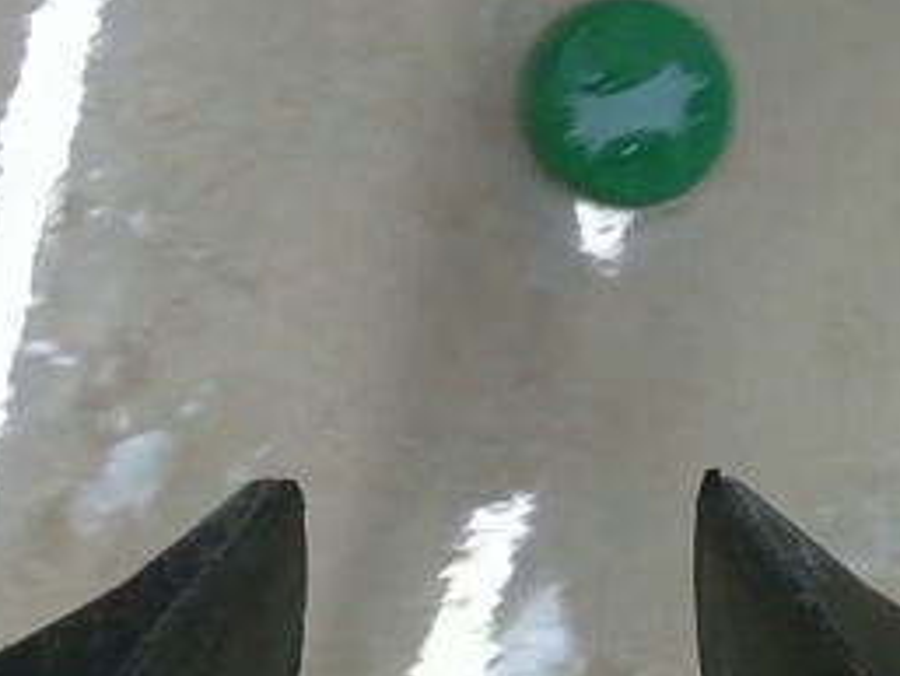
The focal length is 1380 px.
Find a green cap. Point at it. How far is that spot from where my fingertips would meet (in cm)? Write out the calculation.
Where the fingertips would meet: at (494, 509), depth: about 14.9 cm
Green cap: at (625, 92), depth: about 18.9 cm
Ahead = object depth - fingertip depth = 18.9 - 14.9 = 4.0 cm
Right of the fingertips: about 1.8 cm
Down from the fingertips: about -5.2 cm
Distance = sqrt(ahead^2 + right^2 + down^2) = sqrt(4.0^2 + 1.8^2 + (-5.2)^2) = 6.8 cm
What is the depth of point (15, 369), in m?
0.203
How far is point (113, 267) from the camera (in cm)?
20.1
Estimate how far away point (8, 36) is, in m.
0.194
